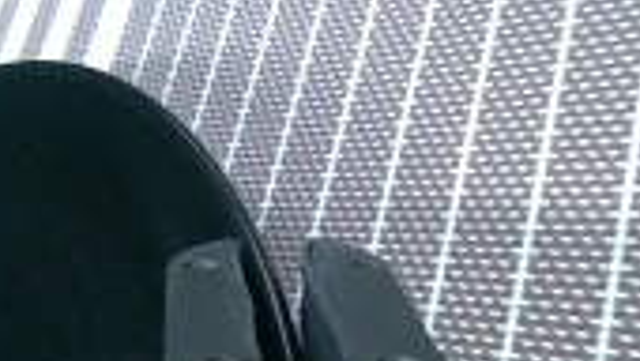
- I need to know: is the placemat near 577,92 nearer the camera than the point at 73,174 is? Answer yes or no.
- Yes.
